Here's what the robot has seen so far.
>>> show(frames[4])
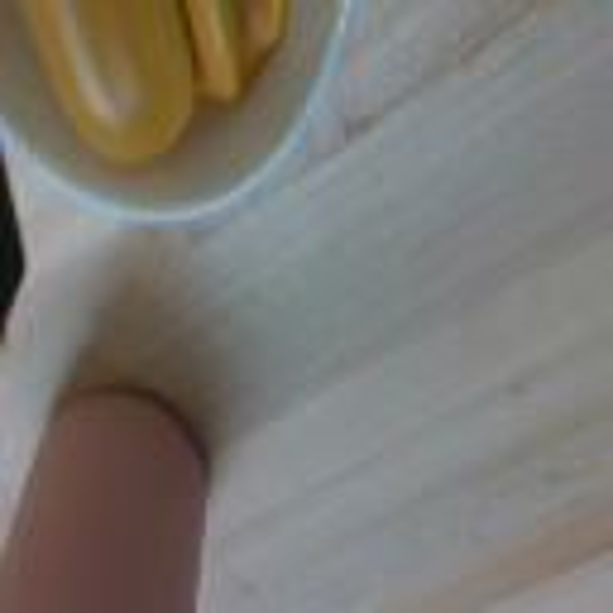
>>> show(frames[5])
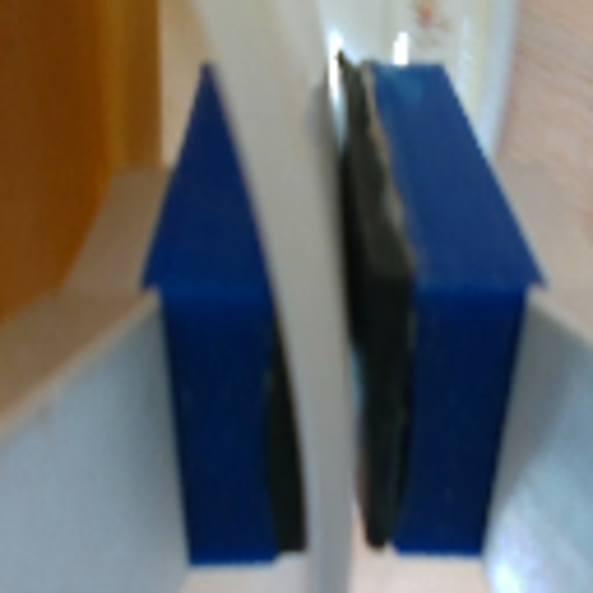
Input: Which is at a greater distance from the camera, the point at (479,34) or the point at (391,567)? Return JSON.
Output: {"answer": "point at (391,567)"}
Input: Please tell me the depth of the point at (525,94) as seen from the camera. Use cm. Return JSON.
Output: {"answer_cm": 20.5}
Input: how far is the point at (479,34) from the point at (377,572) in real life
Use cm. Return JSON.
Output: {"answer_cm": 20.1}
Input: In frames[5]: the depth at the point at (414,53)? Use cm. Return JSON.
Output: {"answer_cm": 20.2}
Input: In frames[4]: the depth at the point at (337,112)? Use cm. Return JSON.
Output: {"answer_cm": 21.3}
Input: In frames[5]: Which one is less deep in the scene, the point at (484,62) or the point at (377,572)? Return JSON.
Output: {"answer": "point at (484,62)"}
